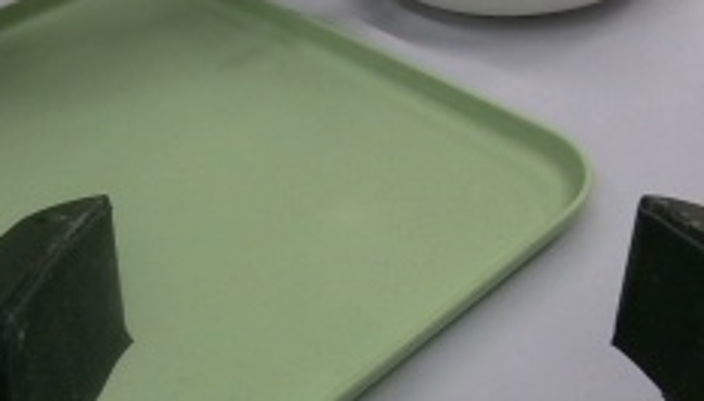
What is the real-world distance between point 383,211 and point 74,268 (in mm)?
179

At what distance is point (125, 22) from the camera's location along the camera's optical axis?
414 mm

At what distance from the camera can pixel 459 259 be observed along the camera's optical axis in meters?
0.234

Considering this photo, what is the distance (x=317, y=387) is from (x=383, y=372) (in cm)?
2.1

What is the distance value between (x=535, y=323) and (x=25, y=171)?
0.238 meters

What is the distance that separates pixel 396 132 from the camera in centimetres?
29.6

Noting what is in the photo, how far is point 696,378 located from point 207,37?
1.132 feet

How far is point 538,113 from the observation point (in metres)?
0.301

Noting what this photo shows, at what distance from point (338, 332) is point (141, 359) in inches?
2.63

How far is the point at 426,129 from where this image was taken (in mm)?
294

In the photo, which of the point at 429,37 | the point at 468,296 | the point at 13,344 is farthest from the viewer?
the point at 429,37

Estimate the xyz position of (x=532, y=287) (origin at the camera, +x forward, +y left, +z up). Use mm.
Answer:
(225, -62, -30)

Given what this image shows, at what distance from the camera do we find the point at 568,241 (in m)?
0.239

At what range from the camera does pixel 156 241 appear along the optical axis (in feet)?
0.849

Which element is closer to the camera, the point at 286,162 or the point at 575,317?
the point at 575,317

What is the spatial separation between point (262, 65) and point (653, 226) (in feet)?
0.933

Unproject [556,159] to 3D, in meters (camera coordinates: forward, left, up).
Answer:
(0.263, -0.080, 0.016)

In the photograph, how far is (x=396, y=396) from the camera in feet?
0.648

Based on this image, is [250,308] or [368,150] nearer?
[250,308]

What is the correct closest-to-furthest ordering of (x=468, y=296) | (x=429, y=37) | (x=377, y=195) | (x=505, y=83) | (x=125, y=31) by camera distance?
(x=468, y=296) < (x=377, y=195) < (x=505, y=83) < (x=429, y=37) < (x=125, y=31)

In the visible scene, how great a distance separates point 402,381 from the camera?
20.2 cm

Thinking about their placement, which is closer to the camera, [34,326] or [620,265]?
[34,326]

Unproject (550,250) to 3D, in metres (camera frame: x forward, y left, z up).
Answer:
(0.236, -0.071, -0.018)
